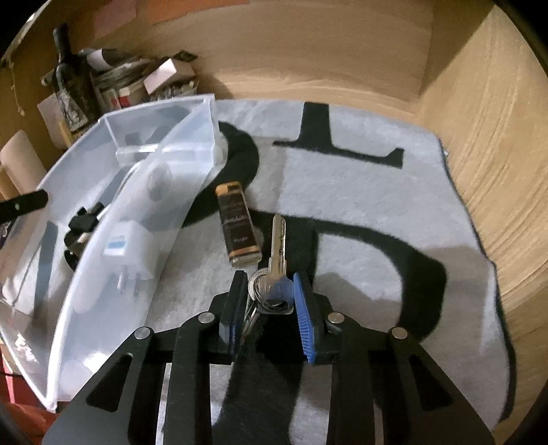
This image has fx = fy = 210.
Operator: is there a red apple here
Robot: no
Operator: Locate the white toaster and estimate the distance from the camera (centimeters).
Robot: no white toaster visible
Operator: Find the depth of the grey mat at 360,192.
Robot: about 19.1 cm
